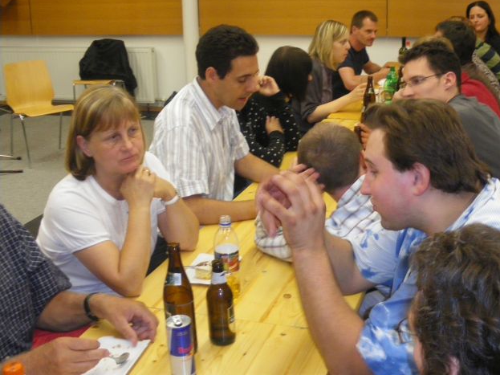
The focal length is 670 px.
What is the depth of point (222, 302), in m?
1.505
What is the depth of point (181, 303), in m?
1.457
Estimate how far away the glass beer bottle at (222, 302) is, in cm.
153.5
